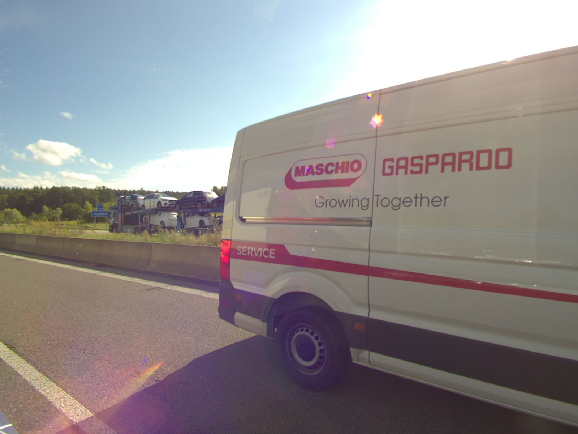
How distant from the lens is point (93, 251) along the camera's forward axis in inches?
524

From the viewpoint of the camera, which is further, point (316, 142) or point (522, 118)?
point (316, 142)

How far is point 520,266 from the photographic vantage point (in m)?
2.25

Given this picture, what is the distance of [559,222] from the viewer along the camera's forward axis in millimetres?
2220

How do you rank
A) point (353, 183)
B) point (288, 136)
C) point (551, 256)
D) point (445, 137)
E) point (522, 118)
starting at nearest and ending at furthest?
point (551, 256) → point (522, 118) → point (445, 137) → point (353, 183) → point (288, 136)

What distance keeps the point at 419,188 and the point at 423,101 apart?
64cm

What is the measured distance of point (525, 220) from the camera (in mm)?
2317

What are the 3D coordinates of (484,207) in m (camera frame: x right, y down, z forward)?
(1.27, -0.06, 2.45)

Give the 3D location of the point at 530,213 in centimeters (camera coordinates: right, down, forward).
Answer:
(145, -2, 230)

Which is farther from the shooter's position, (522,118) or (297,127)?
(297,127)

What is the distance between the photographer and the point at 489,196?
2.44 meters

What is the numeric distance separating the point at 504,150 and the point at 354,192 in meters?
1.05

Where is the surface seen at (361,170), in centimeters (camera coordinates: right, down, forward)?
(58, -36, 297)

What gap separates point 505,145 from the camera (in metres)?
2.40

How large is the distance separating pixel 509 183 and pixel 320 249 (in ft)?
4.59

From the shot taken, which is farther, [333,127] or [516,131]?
[333,127]

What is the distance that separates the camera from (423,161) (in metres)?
2.71

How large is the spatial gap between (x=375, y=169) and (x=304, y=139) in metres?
0.76

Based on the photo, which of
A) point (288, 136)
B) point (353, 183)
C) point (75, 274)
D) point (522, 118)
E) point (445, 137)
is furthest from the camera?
point (75, 274)

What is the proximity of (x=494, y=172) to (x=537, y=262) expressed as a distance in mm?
584

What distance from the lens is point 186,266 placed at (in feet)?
31.8

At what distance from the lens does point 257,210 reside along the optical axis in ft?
11.8

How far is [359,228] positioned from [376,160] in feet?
1.76
